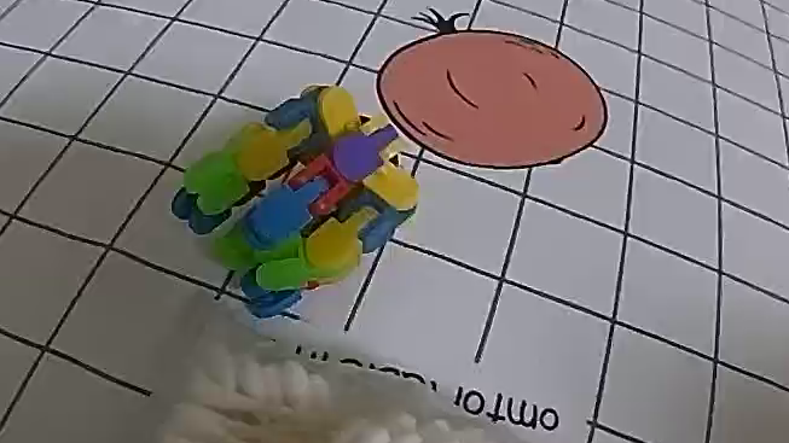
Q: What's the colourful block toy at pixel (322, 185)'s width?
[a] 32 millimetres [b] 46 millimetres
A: [b] 46 millimetres
